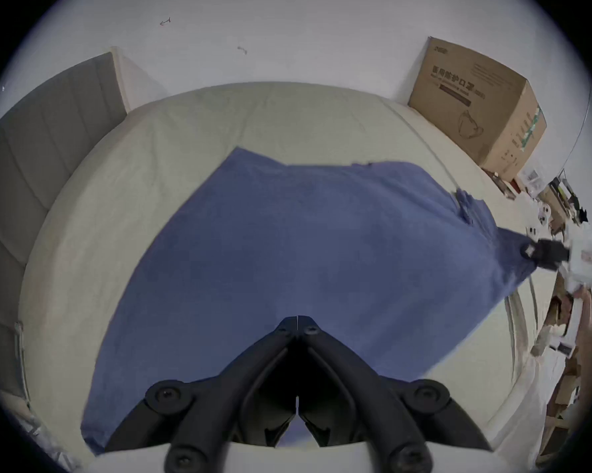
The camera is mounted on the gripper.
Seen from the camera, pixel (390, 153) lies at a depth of 35.4 cm.
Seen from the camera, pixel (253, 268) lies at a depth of 18.5 cm.
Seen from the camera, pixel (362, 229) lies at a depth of 22.3 cm.
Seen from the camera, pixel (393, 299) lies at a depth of 17.8 cm.
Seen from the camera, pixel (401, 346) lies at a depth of 15.1 cm.
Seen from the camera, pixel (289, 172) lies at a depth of 27.2 cm.
